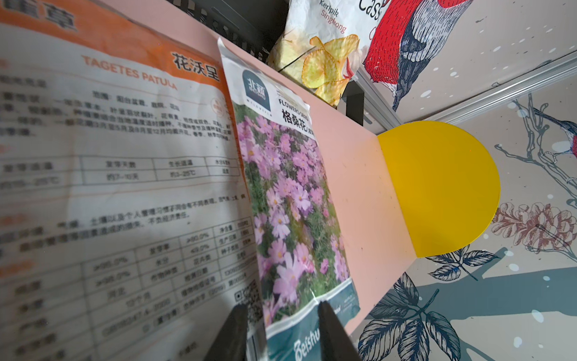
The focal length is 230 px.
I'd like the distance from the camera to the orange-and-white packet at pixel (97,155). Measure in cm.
Roughly 7.7 centimeters from the viewpoint.
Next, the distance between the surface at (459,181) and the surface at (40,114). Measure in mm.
428 millimeters or so.
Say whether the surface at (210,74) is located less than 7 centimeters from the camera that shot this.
No
